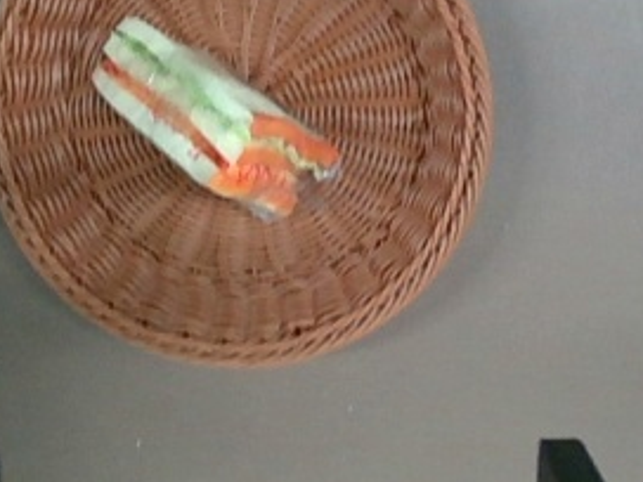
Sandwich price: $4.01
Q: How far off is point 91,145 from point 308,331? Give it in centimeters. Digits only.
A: 18
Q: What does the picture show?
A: A wrapped sandwich lies in a brown wicker basket on a grey surface, with a dark object at the bottom right edge.
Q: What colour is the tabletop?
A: Grey
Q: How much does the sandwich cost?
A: $4.01
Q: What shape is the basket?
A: The basket is round.
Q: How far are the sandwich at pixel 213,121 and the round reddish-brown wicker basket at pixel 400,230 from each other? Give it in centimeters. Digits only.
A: 15
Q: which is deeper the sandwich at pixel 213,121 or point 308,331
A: point 308,331
